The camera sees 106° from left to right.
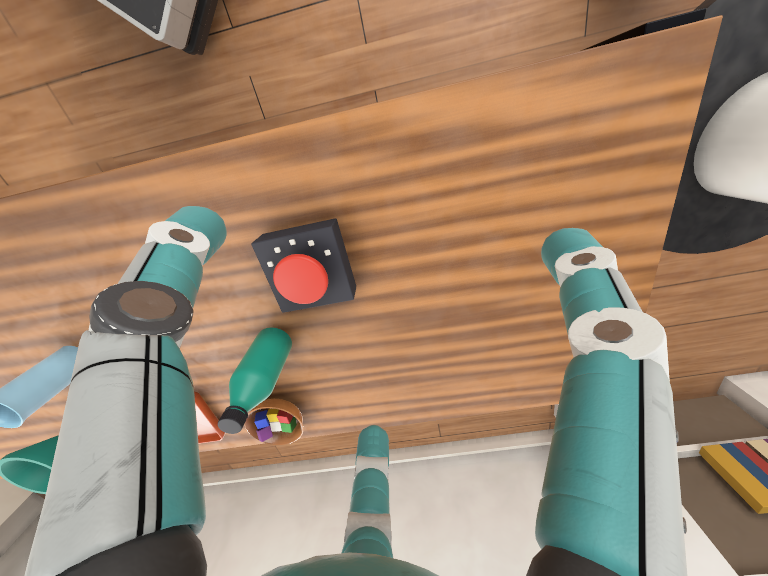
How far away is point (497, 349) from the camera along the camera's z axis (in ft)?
1.812

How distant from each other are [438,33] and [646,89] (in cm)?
92.7

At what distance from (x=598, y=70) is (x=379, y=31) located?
0.955 metres

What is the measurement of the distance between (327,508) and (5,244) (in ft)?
7.367

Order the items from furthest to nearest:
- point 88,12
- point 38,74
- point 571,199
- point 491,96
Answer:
point 38,74 > point 88,12 > point 571,199 > point 491,96

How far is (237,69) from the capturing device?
1.060m

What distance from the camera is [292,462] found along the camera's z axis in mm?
2204

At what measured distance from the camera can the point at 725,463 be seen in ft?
4.610

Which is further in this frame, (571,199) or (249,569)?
(249,569)

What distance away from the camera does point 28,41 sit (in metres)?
1.024

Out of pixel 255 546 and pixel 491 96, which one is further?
pixel 255 546

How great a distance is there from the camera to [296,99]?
1103mm

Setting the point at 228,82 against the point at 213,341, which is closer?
the point at 213,341

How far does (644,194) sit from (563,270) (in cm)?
47.1

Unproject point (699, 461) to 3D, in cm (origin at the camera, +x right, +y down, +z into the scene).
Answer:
(165.2, 90.8, 150.8)

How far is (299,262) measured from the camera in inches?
15.32

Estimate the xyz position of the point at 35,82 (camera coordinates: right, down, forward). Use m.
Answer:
(-1.308, -0.771, 1.081)

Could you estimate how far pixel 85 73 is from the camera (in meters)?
1.067

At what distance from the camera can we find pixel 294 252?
412 mm

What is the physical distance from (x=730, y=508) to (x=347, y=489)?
2.063 m

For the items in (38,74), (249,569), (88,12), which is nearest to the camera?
(88,12)

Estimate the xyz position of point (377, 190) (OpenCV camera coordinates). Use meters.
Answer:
(-0.009, -0.140, 0.414)
